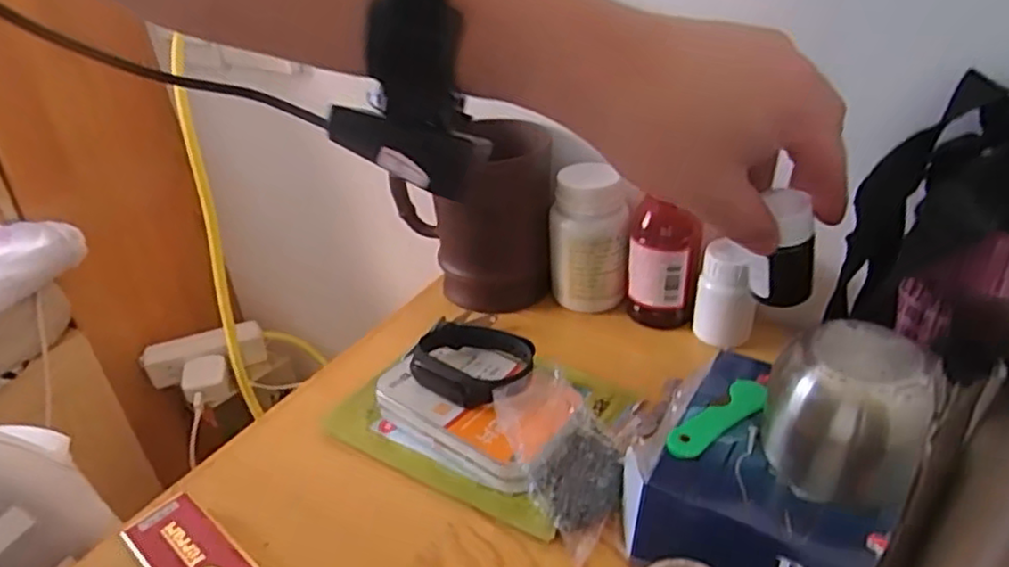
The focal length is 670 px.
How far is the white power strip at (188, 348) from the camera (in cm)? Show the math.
Edge pixels: (143, 369), (263, 338)
Real size across the view ≈ 13.3 cm
Size in the image = √((263 - 143)² + (369 - 338)²) = 124 px
Depth = focal length × real size / size in the image = 670 × 13.3 / 124 = 71.9 cm
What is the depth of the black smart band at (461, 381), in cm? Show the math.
Edge pixels: (410, 365), (533, 365)
Real size across the view ≈ 6.8 cm
Size in the image = 533 - 410 = 123 px
Depth = focal length × real size / size in the image = 670 × 6.8 / 123 = 37.0 cm
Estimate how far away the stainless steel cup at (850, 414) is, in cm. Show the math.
Edge pixels: (853, 320), (854, 507)
Real size across the view ≈ 7.3 cm
Size in the image = √((854 - 853)² + (507 - 320)²) = 187 px
Depth = focal length × real size / size in the image = 670 × 7.3 / 187 = 26.2 cm
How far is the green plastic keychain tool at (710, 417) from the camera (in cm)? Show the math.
Edge pixels: (671, 455), (763, 384)
Real size across the view ≈ 5.2 cm
Size in the image = √((763 - 671)² + (455 - 384)²) = 116 px
Depth = focal length × real size / size in the image = 670 × 5.2 / 116 = 30.0 cm
